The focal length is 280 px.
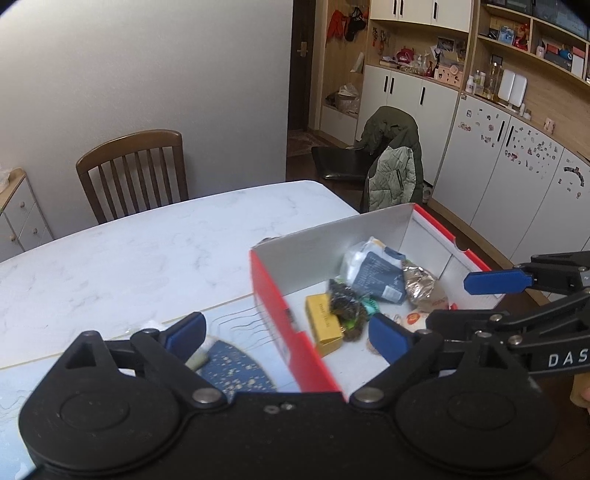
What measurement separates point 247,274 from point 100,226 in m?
0.367

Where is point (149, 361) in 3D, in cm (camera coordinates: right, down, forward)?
(-4.4, 3.4, 7.3)

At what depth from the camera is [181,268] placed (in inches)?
16.90

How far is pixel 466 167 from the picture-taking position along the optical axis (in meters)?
1.563

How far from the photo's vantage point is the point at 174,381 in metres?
0.064

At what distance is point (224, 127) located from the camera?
1.135 metres

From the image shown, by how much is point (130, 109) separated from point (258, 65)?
0.581 metres

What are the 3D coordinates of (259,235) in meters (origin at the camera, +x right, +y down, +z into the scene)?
(-0.056, -0.029, 0.497)

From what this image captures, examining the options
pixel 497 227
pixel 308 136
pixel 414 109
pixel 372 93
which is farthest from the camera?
pixel 308 136

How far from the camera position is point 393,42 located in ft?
6.178

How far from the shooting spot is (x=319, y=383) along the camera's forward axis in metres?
0.225

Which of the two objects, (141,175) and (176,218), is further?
(141,175)

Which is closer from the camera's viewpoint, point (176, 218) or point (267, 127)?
point (176, 218)

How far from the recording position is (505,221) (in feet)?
4.590

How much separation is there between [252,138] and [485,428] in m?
1.353

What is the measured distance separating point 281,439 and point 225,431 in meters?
0.012

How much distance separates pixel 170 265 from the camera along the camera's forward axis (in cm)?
43.2

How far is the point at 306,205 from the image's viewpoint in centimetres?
57.9

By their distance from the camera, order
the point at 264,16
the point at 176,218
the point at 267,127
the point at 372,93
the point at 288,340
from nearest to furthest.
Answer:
1. the point at 288,340
2. the point at 176,218
3. the point at 264,16
4. the point at 267,127
5. the point at 372,93

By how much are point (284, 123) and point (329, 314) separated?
1.180 meters

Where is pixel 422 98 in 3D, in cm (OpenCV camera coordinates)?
(99.4, -115.2, 165.4)

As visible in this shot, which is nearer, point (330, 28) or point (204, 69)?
point (204, 69)

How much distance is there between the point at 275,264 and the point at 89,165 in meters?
0.937
